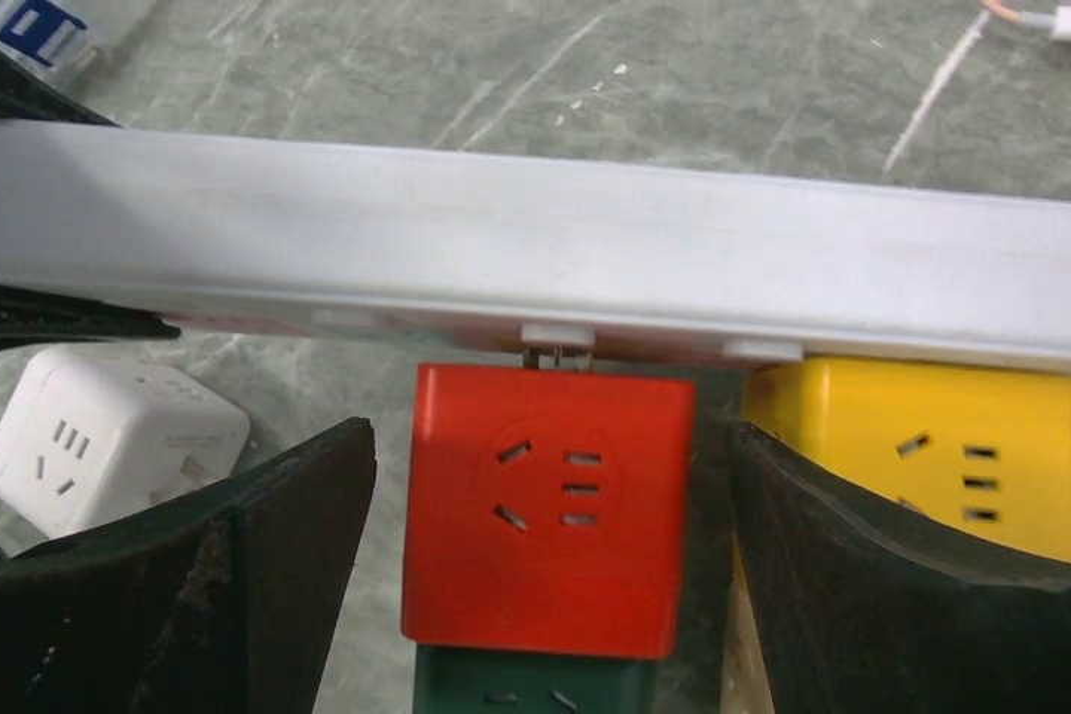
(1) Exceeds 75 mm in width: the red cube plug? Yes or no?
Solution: No
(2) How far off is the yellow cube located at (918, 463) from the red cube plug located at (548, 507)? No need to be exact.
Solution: Approximately 75 mm
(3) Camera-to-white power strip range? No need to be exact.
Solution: Approximately 116 mm
